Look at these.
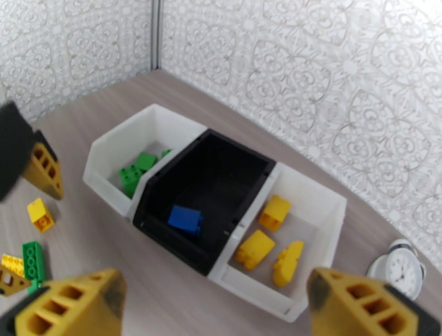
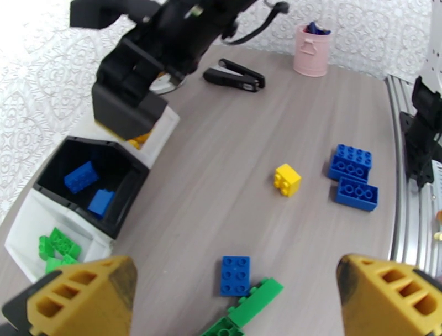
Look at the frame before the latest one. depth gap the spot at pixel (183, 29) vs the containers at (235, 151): 229 millimeters.
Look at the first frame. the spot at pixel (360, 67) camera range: 322 millimeters.
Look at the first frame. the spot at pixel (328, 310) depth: 69 millimeters.
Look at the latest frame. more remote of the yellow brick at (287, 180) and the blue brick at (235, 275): The yellow brick.
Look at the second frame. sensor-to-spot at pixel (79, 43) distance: 429 millimeters.
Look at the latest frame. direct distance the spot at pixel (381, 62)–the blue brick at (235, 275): 703 millimeters.
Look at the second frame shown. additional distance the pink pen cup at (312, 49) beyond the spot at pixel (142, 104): 315 millimeters.
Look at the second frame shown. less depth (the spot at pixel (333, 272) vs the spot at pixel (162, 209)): The spot at pixel (333, 272).
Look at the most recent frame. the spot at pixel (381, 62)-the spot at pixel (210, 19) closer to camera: The spot at pixel (210, 19).
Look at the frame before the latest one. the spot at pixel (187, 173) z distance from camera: 349 millimeters.
